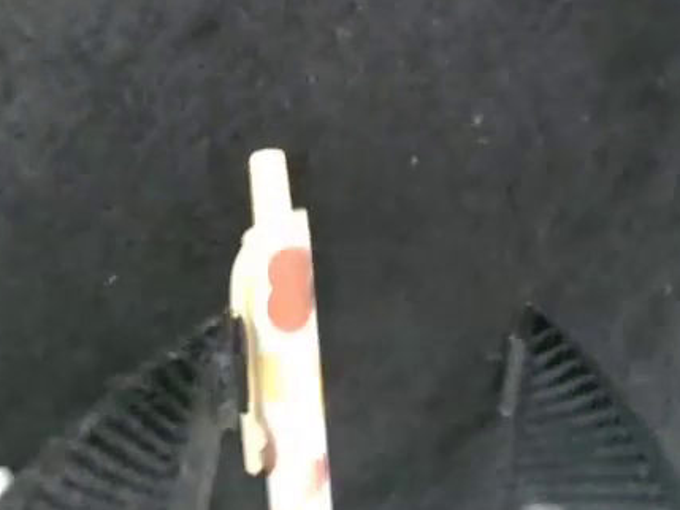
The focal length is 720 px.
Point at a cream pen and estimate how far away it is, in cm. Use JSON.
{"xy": [289, 395], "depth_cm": 11.8}
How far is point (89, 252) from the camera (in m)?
0.13
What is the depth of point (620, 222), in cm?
12.8
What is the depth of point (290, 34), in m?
0.12
